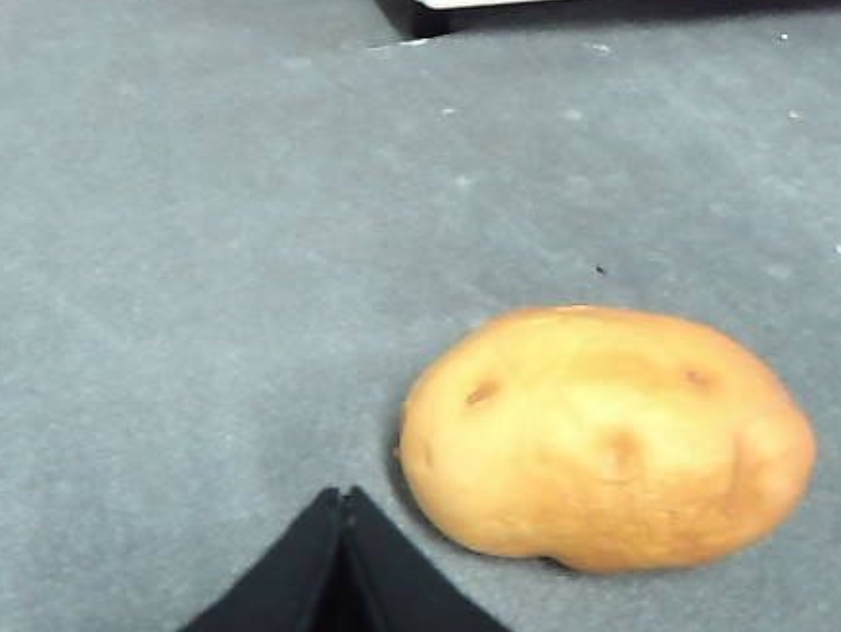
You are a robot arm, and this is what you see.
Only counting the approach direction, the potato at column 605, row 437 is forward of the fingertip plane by 2.5 inches.
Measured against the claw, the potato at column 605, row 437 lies right.
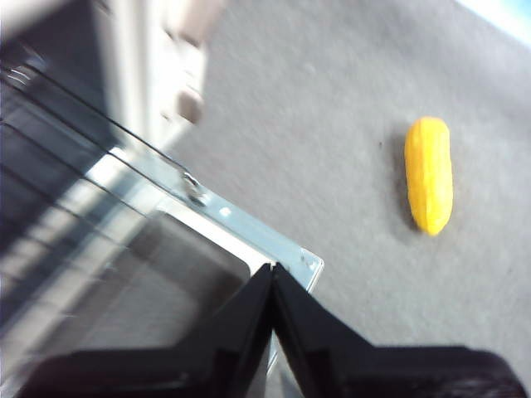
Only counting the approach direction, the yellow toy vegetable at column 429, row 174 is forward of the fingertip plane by 10.2 inches.
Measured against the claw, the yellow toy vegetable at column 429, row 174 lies right.
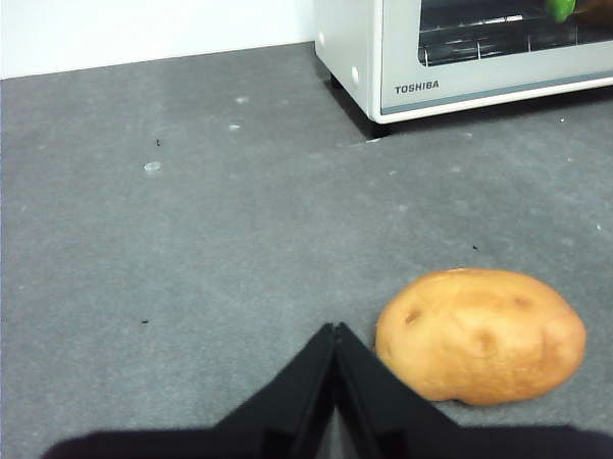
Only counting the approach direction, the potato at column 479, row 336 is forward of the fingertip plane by 2.7 inches.
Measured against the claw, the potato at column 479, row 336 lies right.
